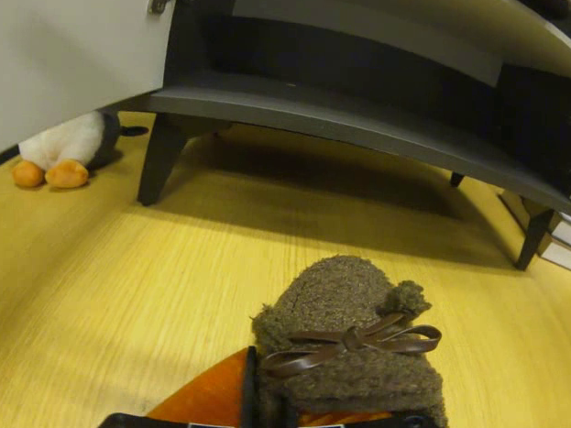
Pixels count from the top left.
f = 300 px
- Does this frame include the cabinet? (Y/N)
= Y
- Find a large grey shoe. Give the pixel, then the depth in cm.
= No large grey shoe visible
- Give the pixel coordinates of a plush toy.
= [65, 151]
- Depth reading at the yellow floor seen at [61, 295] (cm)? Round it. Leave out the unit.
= 15
